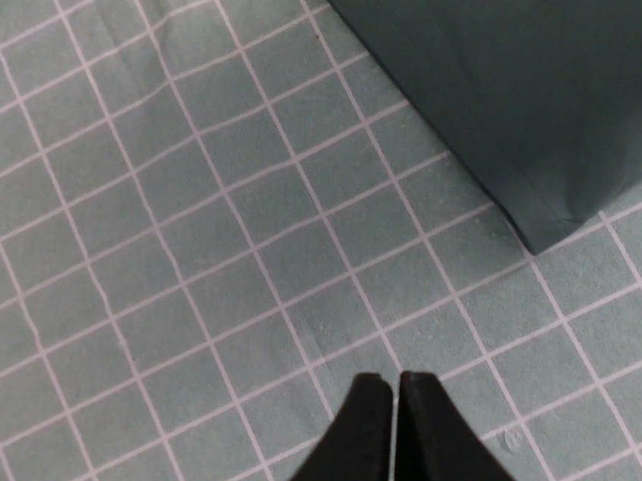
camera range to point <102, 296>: 427 mm
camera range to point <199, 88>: 432 mm
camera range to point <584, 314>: 372 mm
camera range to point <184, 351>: 412 mm
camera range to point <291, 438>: 393 mm
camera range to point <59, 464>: 417 mm
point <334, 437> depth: 92 mm
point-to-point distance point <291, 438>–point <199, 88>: 220 mm
